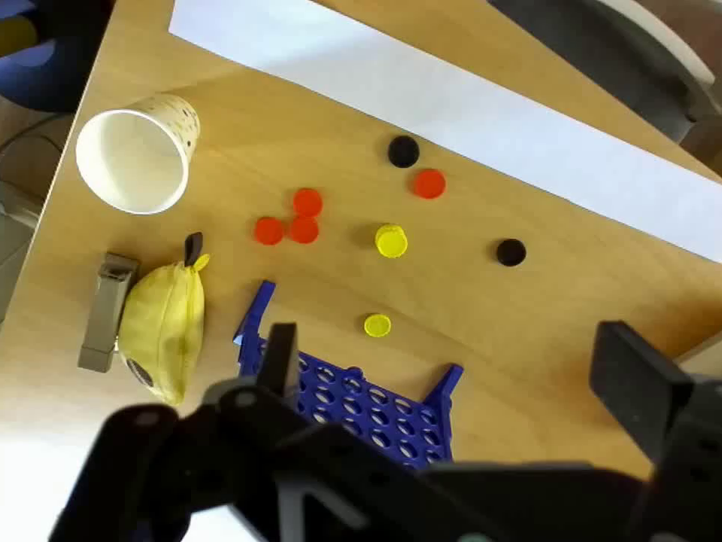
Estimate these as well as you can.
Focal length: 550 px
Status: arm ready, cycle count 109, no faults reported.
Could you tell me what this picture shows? A wooden table seen from above holds red, yellow and black discs, a blue game grid, a tipped paper cup, a yellow banana-like pouch and a long white strip, with dark gripper parts in the foreground.
Tell me how far it is between the yellow banana-like pouch located at (165, 332) and the spot at (101, 394). Use centimeters. Format: JSON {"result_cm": 19.6}
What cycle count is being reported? 109 cycles
Tell me the distance between the camera and the white paper strip located at (462, 113). Use centimeters. Format: JSON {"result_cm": 53.8}
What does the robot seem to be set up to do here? Probably sorting or picking up small discs
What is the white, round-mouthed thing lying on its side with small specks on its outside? It looks like a paper cup with a speckled pattern.
